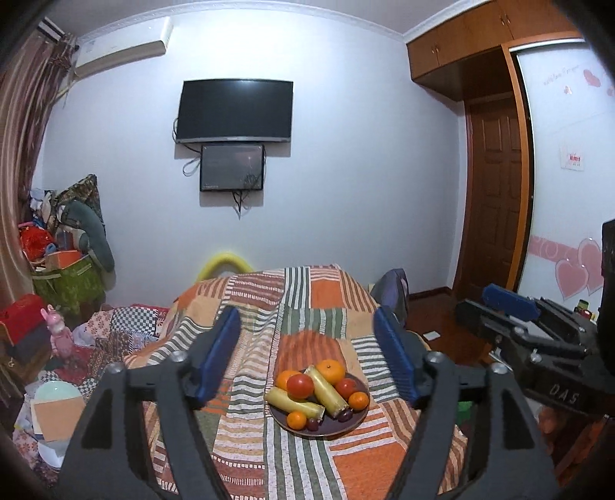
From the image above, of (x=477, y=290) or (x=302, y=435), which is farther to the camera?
(x=477, y=290)

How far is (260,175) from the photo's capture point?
136.5 cm

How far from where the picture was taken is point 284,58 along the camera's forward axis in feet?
4.136

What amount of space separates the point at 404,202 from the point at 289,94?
1.201 m

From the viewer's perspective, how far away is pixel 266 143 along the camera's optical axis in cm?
139.8

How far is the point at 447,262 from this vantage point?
212.2cm

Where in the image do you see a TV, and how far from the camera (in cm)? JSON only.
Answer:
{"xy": [235, 111], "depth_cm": 122.7}

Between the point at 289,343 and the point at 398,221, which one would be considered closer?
the point at 289,343

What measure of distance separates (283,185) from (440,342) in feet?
5.183

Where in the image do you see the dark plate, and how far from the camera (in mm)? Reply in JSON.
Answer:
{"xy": [356, 417], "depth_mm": 333}

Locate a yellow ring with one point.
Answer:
(225, 265)

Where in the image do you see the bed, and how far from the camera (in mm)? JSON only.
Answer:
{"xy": [304, 304], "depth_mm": 765}

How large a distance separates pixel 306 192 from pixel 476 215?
1608 millimetres

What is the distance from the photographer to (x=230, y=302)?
2.286 ft

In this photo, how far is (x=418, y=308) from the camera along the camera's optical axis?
1952mm

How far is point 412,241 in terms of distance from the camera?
1904mm

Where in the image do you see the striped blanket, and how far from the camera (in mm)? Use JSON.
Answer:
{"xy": [246, 419], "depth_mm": 339}

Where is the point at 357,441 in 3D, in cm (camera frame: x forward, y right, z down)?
(29.3, 8.4, 32.6)

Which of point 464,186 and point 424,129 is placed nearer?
point 424,129

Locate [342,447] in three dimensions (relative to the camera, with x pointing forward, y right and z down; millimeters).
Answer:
(283, 56, 328)

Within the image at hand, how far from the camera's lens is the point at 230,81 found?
1.159 metres

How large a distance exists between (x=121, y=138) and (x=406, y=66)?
2.327m
